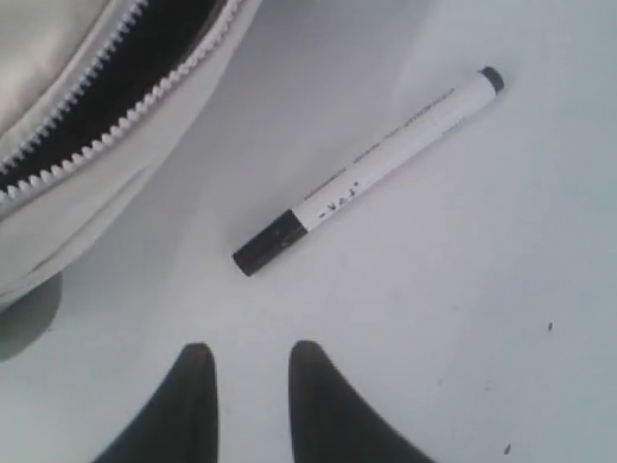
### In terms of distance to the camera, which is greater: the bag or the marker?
The farther one is the marker.

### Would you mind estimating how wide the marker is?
0.014 m, roughly.

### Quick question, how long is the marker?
0.138 m, roughly.

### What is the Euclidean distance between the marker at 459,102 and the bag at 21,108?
Somewhere around 0.182 m.

